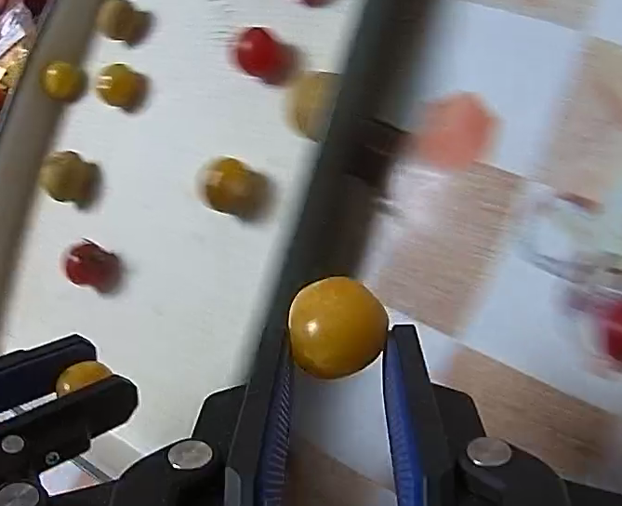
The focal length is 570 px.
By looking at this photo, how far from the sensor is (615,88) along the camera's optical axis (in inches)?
7.25

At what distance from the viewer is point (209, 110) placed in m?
0.262

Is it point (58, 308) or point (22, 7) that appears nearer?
point (58, 308)

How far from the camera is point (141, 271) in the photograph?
0.868ft

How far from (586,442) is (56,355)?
0.609 feet

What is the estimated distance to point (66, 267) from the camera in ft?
0.863

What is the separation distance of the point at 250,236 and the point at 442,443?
16.6 centimetres

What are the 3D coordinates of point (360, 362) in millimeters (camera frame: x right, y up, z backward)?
(10, -23, -121)

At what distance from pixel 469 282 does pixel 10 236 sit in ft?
0.883

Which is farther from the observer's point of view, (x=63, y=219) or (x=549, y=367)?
(x=63, y=219)

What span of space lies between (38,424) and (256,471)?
0.105 meters

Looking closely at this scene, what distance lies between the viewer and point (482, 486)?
76 mm

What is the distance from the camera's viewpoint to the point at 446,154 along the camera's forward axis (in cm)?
21.2

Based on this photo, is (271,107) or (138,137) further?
(138,137)

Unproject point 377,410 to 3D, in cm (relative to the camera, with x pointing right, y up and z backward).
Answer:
(2.4, -5.9, -20.9)

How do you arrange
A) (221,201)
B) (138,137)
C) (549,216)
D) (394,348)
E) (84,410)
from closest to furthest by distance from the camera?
(394,348), (84,410), (549,216), (221,201), (138,137)

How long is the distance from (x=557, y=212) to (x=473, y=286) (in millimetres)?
40

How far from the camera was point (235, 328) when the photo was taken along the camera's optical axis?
23.7cm

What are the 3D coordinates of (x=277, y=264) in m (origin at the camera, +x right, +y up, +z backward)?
(-0.012, -0.004, -0.198)

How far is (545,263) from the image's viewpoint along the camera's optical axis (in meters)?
0.189

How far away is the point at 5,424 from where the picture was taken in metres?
0.147

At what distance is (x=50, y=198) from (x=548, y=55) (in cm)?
27.0

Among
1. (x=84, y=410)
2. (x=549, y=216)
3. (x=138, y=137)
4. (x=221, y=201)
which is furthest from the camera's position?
(x=138, y=137)
